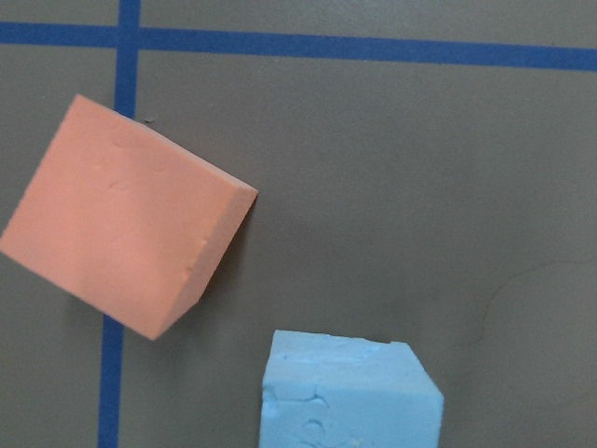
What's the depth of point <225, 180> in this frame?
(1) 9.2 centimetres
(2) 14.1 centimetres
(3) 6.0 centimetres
2
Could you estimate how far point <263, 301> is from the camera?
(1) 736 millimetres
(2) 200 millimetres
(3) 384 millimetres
2
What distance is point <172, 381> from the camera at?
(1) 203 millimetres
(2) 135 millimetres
1
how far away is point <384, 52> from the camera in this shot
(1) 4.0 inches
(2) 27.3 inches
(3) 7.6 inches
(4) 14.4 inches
3
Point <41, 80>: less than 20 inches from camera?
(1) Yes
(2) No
1
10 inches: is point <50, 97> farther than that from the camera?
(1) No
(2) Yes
1
